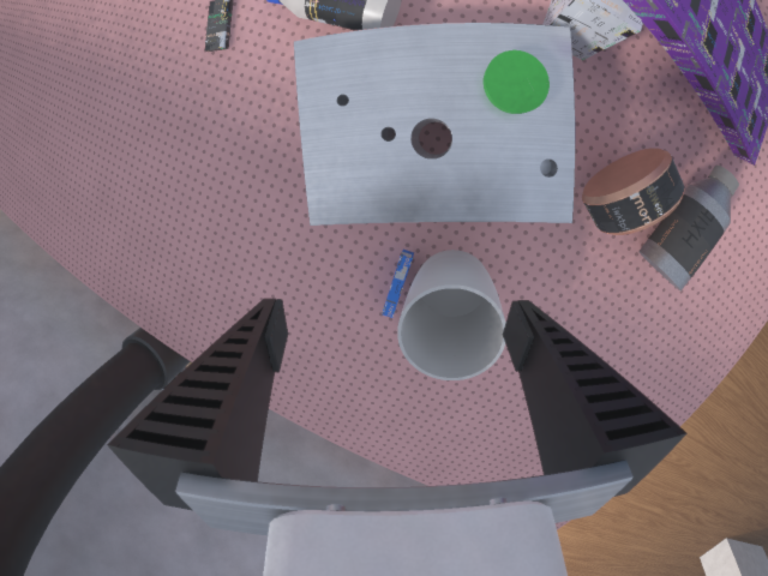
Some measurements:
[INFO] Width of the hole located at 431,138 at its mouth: 0.03 metres
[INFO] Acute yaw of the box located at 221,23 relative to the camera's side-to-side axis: 85 deg
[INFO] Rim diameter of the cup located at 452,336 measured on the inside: 0.07 metres
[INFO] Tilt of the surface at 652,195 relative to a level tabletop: 3 deg
